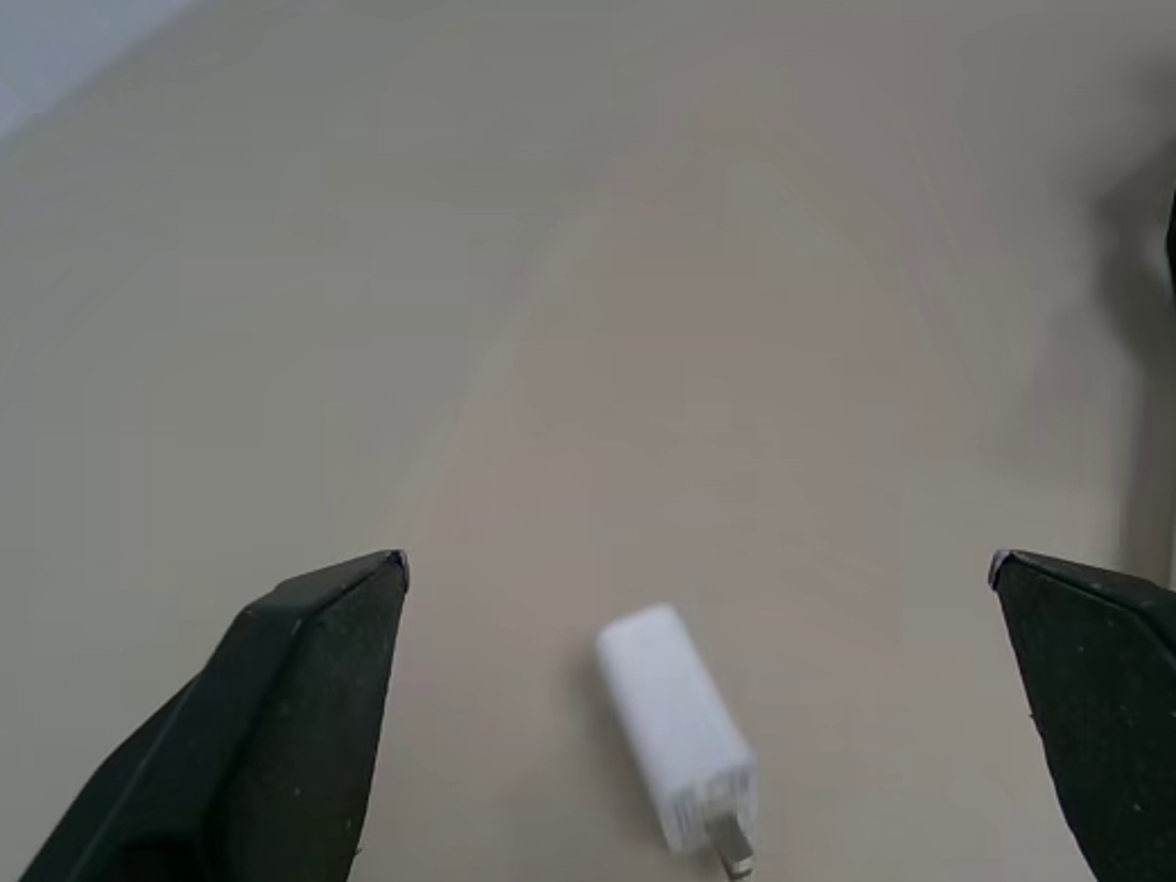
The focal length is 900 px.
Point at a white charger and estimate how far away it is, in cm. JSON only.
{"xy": [690, 749], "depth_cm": 19.9}
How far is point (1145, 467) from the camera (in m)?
0.268
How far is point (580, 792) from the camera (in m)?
0.220
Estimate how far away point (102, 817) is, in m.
0.059
